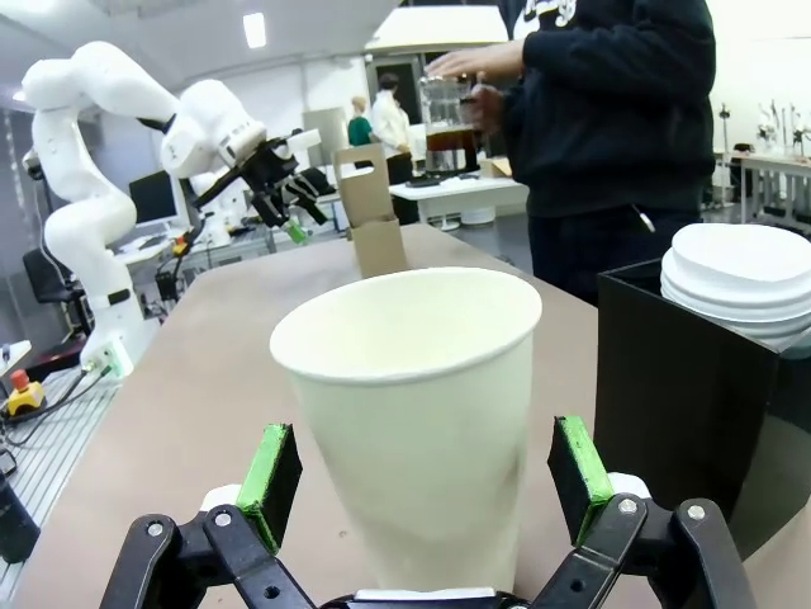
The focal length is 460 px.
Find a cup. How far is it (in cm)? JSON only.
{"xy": [368, 336], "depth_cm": 18.7}
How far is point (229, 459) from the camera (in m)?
0.356
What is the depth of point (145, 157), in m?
5.616
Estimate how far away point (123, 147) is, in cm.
549.0
